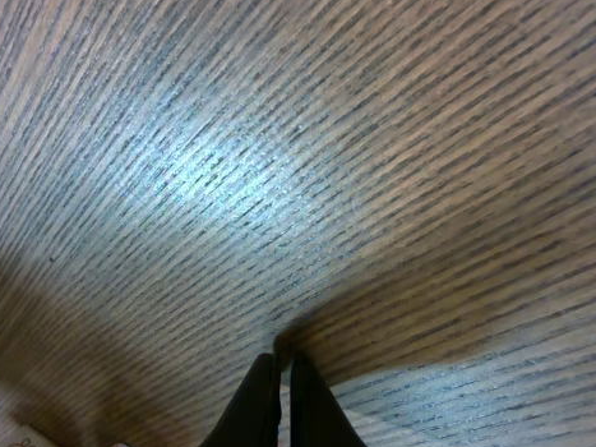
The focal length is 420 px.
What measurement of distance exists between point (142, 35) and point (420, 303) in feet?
0.24

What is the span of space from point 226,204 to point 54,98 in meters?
0.05

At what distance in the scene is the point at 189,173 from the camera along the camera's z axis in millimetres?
85

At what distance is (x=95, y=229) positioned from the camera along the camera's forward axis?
10.1 centimetres

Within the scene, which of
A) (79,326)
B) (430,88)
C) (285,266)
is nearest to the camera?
(430,88)

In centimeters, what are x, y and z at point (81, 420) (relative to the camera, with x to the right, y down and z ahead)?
(-7.6, 6.9, 14.2)

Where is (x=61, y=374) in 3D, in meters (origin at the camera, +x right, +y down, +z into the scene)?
(-0.078, 0.050, 0.134)

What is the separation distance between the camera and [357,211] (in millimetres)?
75

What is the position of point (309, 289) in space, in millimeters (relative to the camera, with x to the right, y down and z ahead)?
(2, 14, 86)

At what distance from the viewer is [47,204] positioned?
0.10 meters

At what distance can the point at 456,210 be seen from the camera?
69mm

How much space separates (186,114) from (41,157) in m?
0.04

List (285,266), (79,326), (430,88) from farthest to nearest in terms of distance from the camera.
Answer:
(79,326), (285,266), (430,88)

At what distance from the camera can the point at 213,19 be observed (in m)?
0.07

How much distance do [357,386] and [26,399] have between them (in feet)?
0.43

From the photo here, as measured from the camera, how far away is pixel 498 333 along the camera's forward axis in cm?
7.6

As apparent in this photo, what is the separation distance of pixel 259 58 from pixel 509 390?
0.08 metres

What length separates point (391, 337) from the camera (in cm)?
8.4

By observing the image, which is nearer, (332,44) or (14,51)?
(332,44)

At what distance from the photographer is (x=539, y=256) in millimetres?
68

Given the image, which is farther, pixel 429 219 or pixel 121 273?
pixel 121 273
